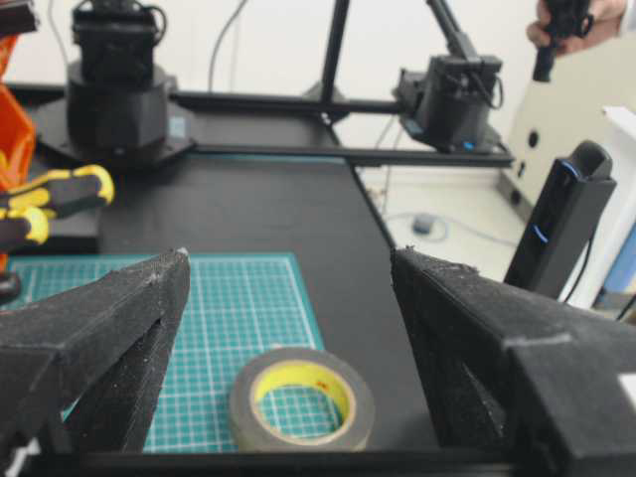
Prompt: Looking at this photo, what's the depth of the spot @ x=243, y=403?
Response: about 50.1 centimeters

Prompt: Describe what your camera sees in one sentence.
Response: Two dark gripper fingers frame a roll of tape on a green gridded mat on a black table, with yellow-and-black handles at the left and dark equipment in the background.

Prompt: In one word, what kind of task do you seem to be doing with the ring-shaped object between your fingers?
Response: Grasping

Prompt: Based on this photo, what's the distance between the spot @ x=243, y=403 and point x=285, y=165?
Response: about 43.5 centimeters

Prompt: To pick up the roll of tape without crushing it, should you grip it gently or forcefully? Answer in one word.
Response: Gently

